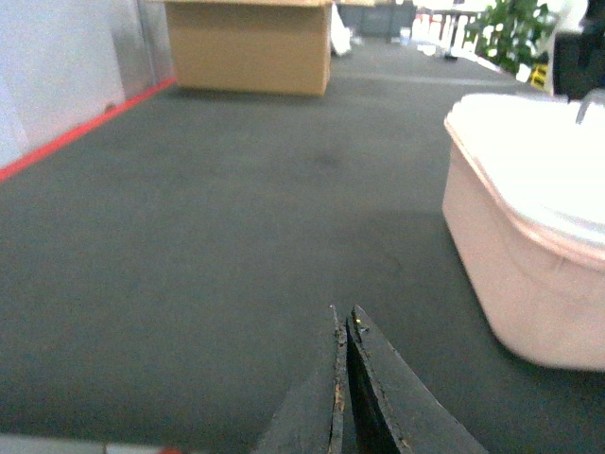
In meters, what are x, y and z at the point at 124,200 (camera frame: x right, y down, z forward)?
(-0.279, -0.053, 0.575)

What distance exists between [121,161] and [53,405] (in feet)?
1.641

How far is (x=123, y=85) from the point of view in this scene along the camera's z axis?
1044 mm

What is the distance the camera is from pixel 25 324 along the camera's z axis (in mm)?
366

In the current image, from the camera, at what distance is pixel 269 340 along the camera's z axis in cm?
36.0

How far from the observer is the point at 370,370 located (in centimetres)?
7.4

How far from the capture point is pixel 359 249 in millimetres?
487

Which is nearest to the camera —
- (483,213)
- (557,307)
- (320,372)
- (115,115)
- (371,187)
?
(320,372)

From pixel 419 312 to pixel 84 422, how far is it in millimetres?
312

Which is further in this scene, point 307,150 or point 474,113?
point 307,150

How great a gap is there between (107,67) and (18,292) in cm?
77.7

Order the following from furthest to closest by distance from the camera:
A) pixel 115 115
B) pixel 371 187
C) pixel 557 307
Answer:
1. pixel 115 115
2. pixel 371 187
3. pixel 557 307

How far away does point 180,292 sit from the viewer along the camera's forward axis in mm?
409

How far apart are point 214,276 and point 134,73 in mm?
930

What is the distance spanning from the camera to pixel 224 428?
0.294 m

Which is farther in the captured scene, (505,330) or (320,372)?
(505,330)

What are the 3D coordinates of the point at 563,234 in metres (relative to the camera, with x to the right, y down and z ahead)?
(0.166, -0.001, 0.247)

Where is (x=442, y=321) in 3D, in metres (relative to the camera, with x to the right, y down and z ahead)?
(0.136, 0.087, 0.386)

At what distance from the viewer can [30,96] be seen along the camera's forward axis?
740 mm

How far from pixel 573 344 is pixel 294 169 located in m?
0.499

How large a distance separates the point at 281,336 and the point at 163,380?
0.109 meters

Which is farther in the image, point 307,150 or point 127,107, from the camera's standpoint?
point 127,107

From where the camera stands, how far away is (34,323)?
367 millimetres
